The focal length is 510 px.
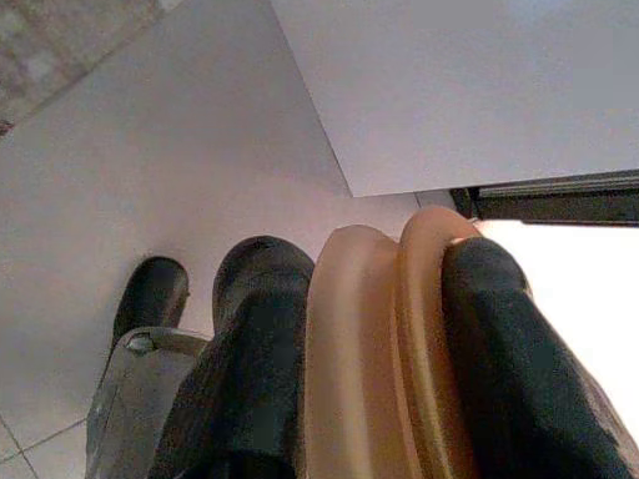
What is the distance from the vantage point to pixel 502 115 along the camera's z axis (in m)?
0.325

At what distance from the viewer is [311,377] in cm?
7.0

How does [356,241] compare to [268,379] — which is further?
[356,241]

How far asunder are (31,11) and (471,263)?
63.8cm

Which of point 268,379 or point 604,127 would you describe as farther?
point 604,127

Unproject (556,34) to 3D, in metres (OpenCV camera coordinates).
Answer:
(0.123, -0.107, 0.258)

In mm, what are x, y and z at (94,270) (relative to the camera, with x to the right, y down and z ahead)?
(-260, 35, 589)

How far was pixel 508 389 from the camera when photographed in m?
0.059

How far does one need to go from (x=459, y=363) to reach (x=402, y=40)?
14.40 inches

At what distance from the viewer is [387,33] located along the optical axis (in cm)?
40.3

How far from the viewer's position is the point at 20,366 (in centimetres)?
57.3

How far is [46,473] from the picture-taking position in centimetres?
58.5

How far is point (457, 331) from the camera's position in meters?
0.072

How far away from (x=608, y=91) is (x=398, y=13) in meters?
0.183

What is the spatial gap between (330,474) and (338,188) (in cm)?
59.7

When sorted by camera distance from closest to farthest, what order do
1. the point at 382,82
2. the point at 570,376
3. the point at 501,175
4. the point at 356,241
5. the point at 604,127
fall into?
the point at 570,376, the point at 356,241, the point at 604,127, the point at 501,175, the point at 382,82

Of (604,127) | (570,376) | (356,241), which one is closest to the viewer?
(570,376)

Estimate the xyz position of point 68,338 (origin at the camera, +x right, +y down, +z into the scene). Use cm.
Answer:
(-28.9, 11.4, 58.5)

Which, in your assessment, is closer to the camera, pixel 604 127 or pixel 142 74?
pixel 604 127

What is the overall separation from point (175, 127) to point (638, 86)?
49.6cm

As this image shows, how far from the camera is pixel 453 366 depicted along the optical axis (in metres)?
0.071

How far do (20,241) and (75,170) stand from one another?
0.099 m

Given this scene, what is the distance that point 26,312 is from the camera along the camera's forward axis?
0.573m
